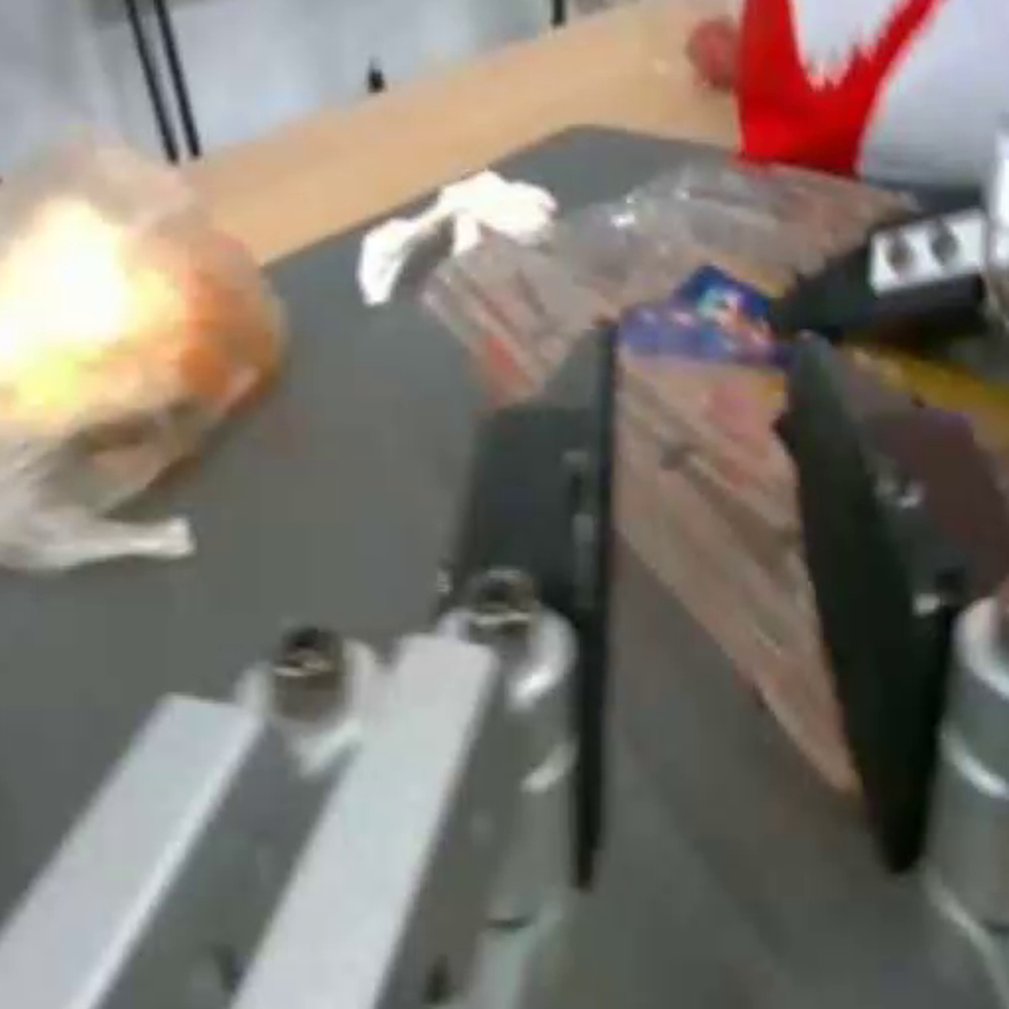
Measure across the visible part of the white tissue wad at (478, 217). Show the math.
Real size ≈ 7.9 cm
Edge pixels: (358, 269), (546, 189)
Size in the image = √((546 - 358)² + (269 - 189)²) = 204 px
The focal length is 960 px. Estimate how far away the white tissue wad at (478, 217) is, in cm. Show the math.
Distance = focal length × real size / size in the image = 960 × 7.9 / 204 = 37.2 cm
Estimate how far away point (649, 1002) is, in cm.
14.0
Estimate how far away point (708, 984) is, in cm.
14.0
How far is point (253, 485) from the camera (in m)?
0.276
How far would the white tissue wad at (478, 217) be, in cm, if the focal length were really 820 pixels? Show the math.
Distance = focal length × real size / size in the image = 820 × 7.9 / 204 = 31.8 cm
